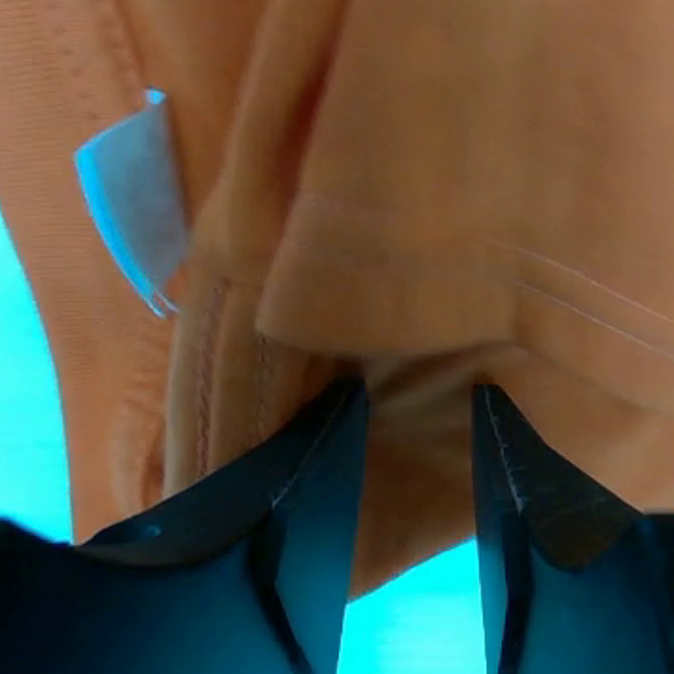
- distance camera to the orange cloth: 12.2 cm
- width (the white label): 1.5 cm
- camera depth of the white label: 12.1 cm
